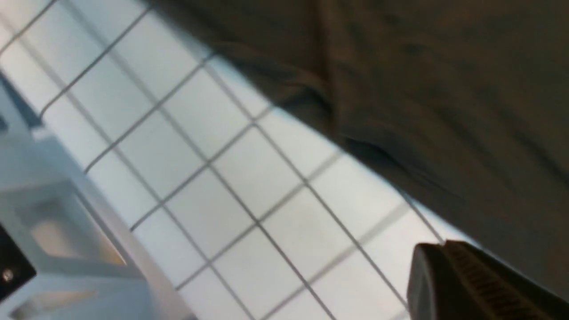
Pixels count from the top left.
**Question:** Depth reading at the point at (545, 131)?
A) 23cm
B) 37cm
C) 15cm
**Answer:** A

**Question:** What's the camera's distance to the point at (378, 61)?
A) 10cm
B) 16cm
C) 24cm
**Answer:** C

**Question:** How far is it from the point at (223, 118) over to the point at (378, 61)?
A) 10cm
B) 22cm
C) 5cm
**Answer:** A

**Question:** Please report the distance between the lens and the point at (138, 24).
A) 26cm
B) 54cm
**Answer:** A

